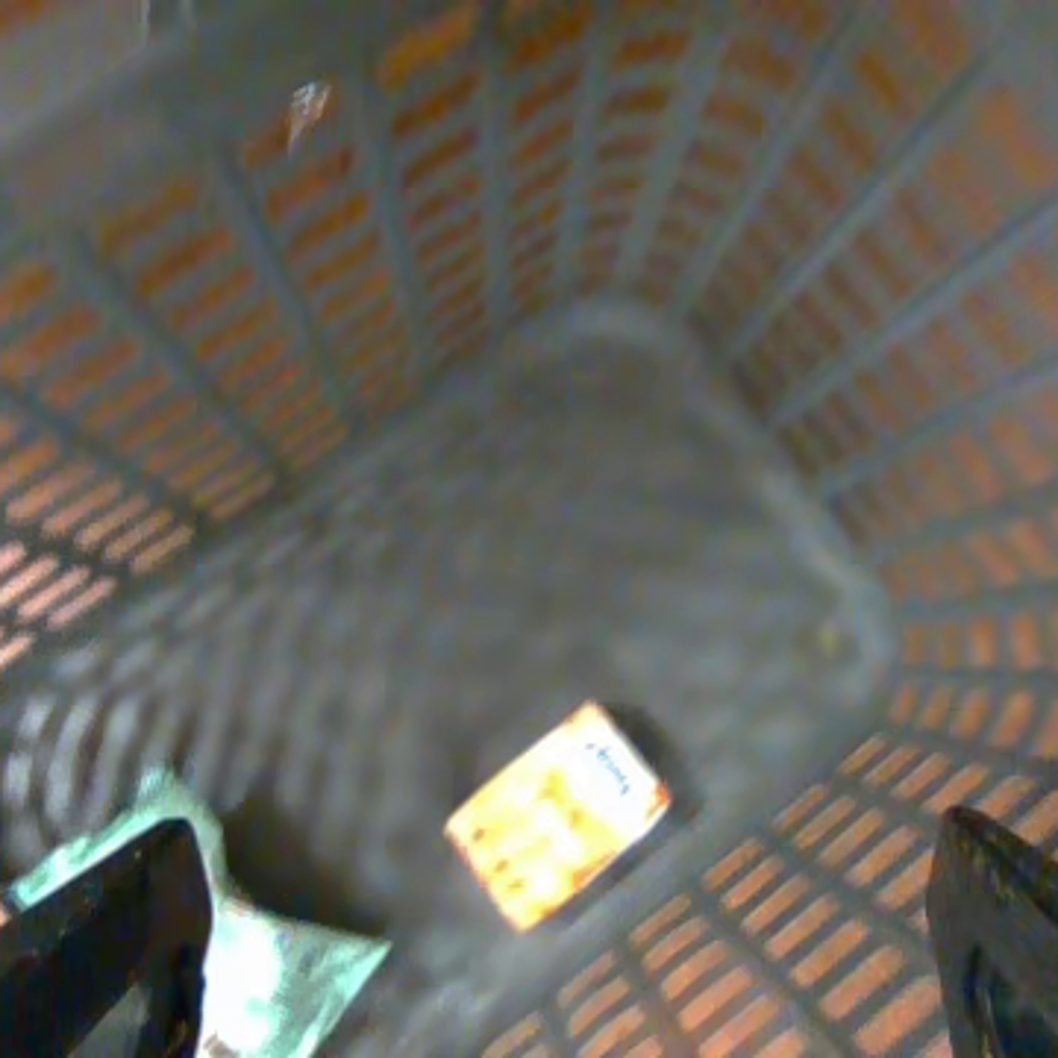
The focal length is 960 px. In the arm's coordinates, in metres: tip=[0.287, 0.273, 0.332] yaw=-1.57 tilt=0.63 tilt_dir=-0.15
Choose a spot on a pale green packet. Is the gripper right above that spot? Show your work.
Pale green packet: at (289, 971)
Going straight down, the gripper lands at: (489, 735)
Offset right in the image ≈ -0.071 m
Offset up in the image ≈ -0.085 m
Image right, in the arm's axes = (cos(yaw), sin(yaw)) = (cos(-1.57), sin(-1.57)) = (0.001, -1.000)
Image up, in the arm's axes = (-sin(yaw), cos(yaw)) = (1.000, 0.001)
Move = offset right × image right + offset up × image up = -0.071 × (0.001, -1.000) + (-0.085) × (1.000, 0.001) = (-0.085, 0.071) m
Goal = tip + move = (0.287, 0.273) + (-0.085, 0.071) = (0.202, 0.344) m
Length of the move = √((-0.085)² + 0.071²) = 0.111 m
Lined up (within 0.02 m)? 0.111 ≥ 0.02, so no
